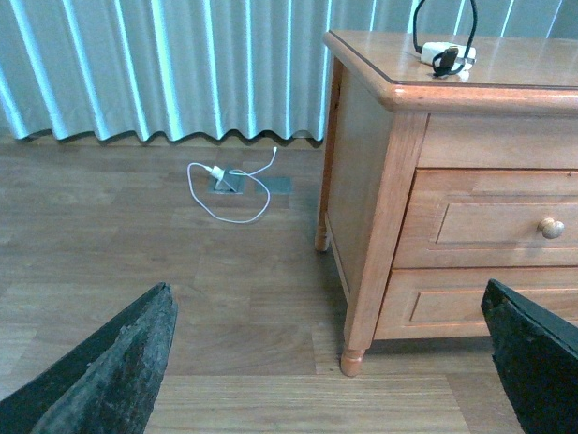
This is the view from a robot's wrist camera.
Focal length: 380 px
How far does the camera sit from the drawer at (x=498, y=222)?
A: 75.1 cm
B: 46.8 cm
B

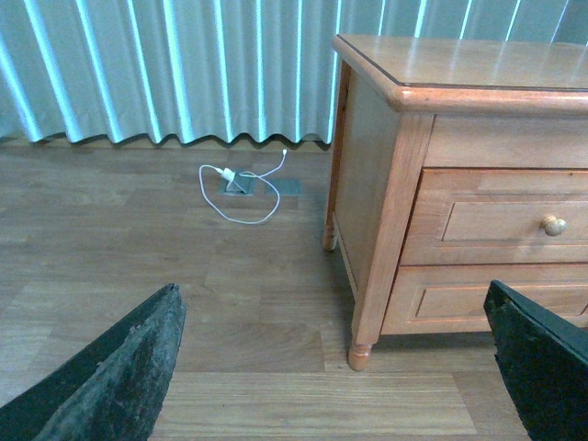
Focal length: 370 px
How far does the camera sit from the white charger at (x=227, y=173)?
A: 262.7 cm
B: 558.6 cm
C: 58.1 cm
D: 123.5 cm
D

